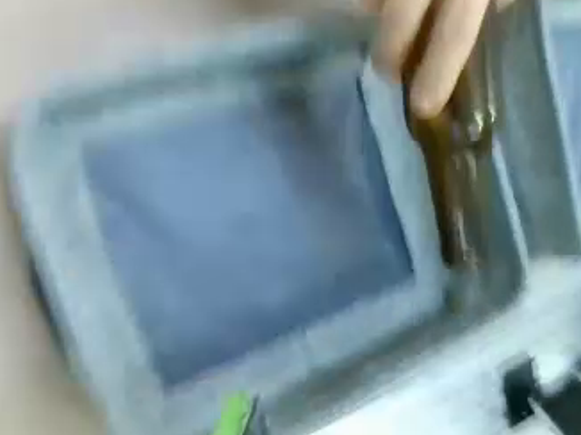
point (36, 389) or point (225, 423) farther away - point (36, 389)
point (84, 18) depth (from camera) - 15 inches
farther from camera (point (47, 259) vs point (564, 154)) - point (564, 154)
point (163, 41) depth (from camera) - 16 inches
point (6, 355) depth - 14 inches
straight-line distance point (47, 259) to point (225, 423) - 7 inches
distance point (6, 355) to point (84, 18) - 8 inches
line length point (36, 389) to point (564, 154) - 15 inches
